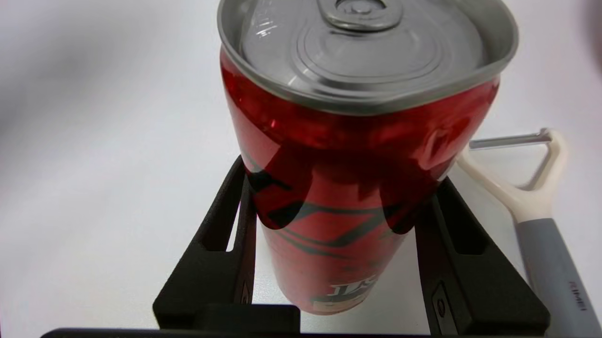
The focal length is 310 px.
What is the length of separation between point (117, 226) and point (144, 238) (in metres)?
0.022

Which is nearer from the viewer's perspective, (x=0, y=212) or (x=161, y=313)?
(x=161, y=313)

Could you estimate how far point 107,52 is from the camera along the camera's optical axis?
262 mm

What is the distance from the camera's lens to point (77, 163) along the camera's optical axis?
0.750ft

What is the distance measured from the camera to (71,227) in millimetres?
212

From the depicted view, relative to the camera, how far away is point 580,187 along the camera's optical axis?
19.8cm

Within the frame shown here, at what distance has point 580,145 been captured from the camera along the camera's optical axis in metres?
0.208

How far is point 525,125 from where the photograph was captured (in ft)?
0.706

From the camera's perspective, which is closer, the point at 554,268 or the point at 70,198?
the point at 554,268

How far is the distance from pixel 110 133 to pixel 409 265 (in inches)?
9.25

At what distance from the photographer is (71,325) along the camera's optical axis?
19.1 centimetres

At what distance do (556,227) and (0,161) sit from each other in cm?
38.4

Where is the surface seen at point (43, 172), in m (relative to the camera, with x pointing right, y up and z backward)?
(-0.191, -0.002, -0.228)

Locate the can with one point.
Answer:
(349, 139)

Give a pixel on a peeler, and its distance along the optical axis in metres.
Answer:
[535, 205], 0.186 metres

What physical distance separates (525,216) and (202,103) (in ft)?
0.770

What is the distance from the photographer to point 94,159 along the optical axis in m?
0.229

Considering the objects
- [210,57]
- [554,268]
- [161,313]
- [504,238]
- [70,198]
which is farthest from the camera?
[210,57]

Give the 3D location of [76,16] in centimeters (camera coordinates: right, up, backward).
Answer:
(-20.4, 13.9, -27.9)
